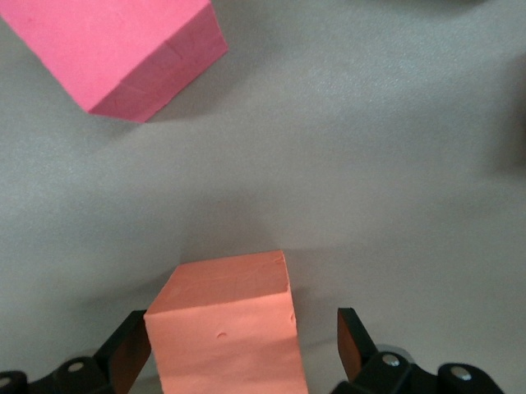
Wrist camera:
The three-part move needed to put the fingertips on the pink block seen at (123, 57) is 4.0 cm left, 11.6 cm up and 3.7 cm back.
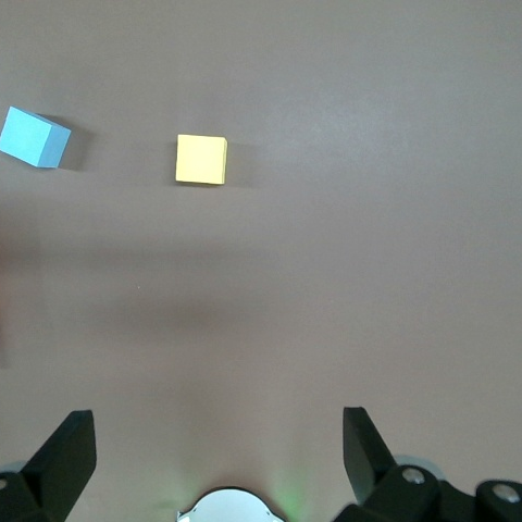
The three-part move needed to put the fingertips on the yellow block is 4.8 cm left, 15.8 cm up and 41.0 cm forward.
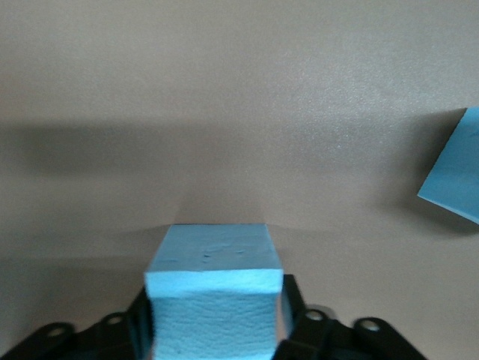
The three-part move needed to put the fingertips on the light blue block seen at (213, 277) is 0.1 cm left, 2.3 cm up and 3.7 cm back.
